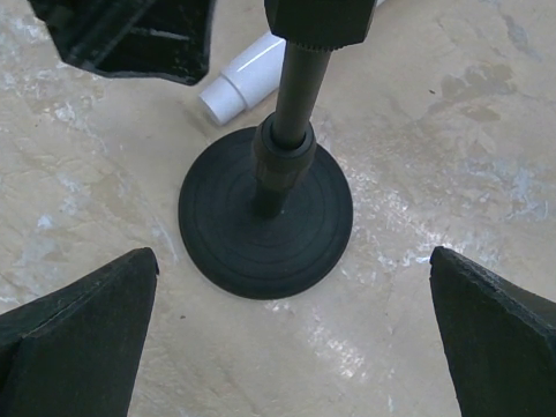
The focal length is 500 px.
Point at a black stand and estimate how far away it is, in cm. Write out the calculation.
Location: (288, 223)
Opposite edges: (183, 186), (334, 162)
Apparent size = √((334 - 183)² + (186 - 162)²) = 153 px
True size ≈ 9.8 cm
Depth = focal length × true size / apparent size = 500 × 9.8 / 153 = 32.0 cm
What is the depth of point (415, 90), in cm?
35.4
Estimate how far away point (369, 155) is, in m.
0.340
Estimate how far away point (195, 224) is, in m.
0.308
